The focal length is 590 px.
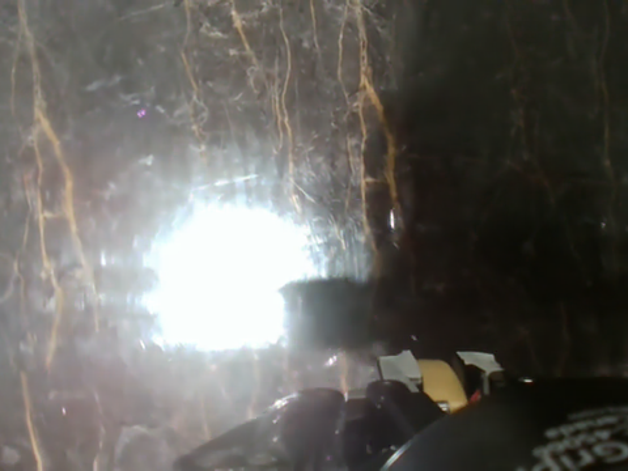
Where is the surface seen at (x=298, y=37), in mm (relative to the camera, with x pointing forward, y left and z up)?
(270, 7, 90)

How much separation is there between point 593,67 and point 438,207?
0.10 metres

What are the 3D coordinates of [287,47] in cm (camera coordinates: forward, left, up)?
(27.0, 1.2, 8.5)

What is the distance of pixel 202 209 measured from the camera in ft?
0.90

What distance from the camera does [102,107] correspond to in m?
0.27

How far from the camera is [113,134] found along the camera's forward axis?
0.891 feet

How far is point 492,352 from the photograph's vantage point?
0.28 meters

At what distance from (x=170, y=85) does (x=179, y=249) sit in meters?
0.07

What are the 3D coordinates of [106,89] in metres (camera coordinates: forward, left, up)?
(0.270, 0.093, 0.065)

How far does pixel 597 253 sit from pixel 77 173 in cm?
24.3

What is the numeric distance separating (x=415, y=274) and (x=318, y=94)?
0.09m

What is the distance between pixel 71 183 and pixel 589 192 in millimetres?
238

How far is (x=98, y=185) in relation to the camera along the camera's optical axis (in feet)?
0.89

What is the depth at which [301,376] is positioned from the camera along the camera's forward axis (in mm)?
279

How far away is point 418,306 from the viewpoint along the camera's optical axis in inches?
10.92

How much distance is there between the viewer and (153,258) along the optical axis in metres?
0.28

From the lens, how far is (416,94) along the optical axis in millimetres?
271

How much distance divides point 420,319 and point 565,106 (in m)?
0.12
